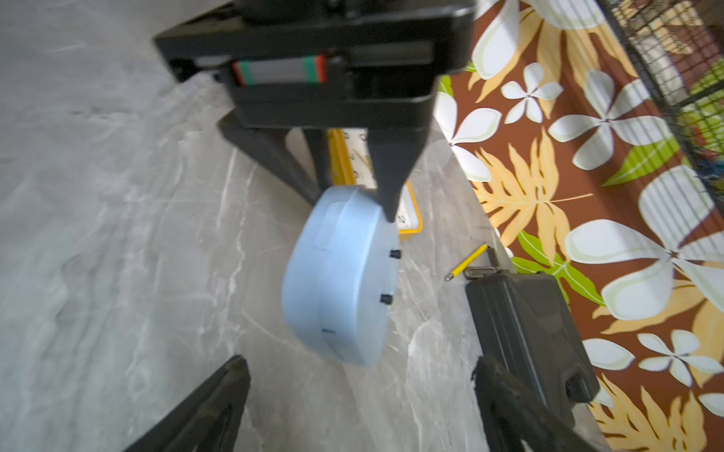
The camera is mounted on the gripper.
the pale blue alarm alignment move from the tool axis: Left 1.0 cm and up 1.9 cm
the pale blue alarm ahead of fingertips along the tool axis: 3.0 cm
